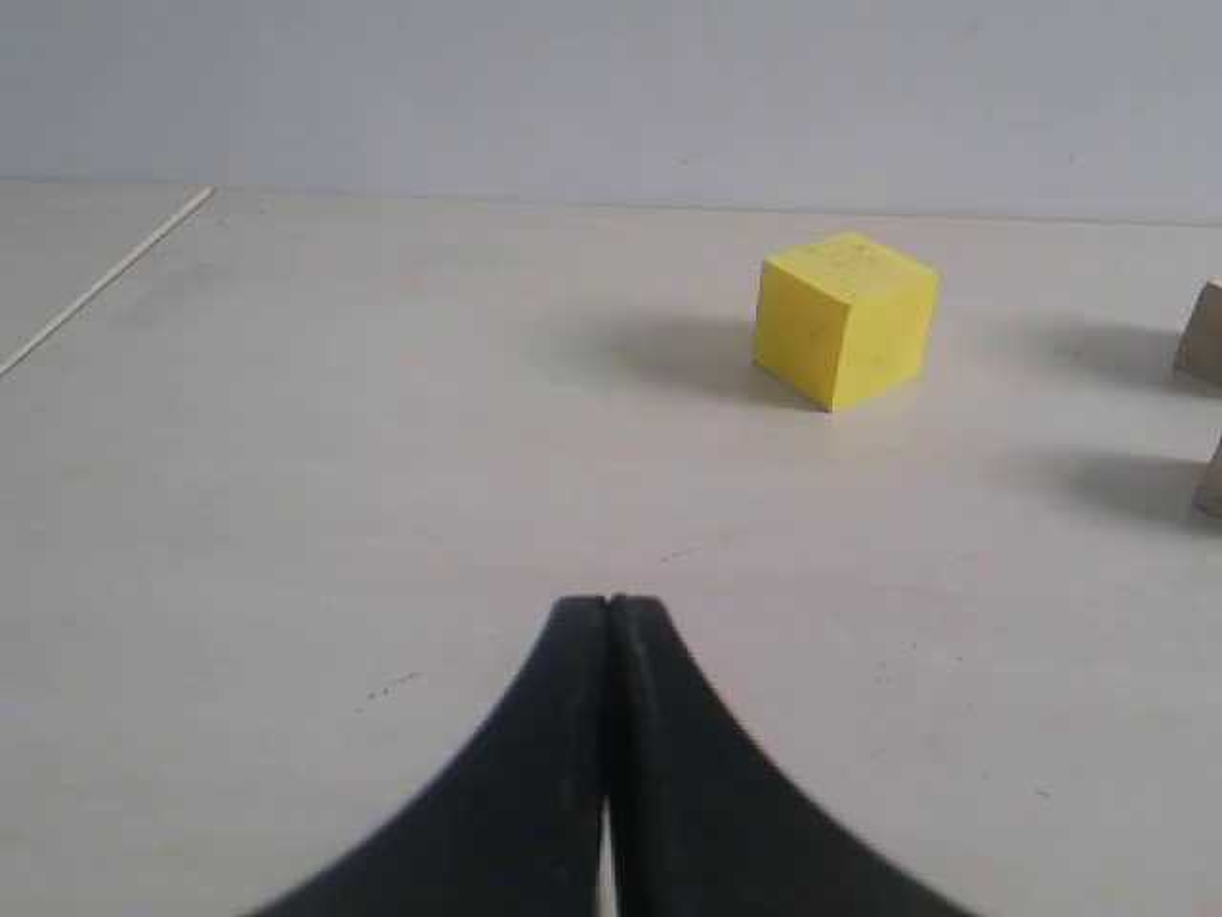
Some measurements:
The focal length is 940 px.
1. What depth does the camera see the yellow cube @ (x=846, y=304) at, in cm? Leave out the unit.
42.3
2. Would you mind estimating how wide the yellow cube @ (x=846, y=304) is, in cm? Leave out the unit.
8.4
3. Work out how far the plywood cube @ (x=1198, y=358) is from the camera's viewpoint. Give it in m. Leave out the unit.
0.480
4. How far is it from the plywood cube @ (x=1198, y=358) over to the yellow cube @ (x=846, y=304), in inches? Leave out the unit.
7.9
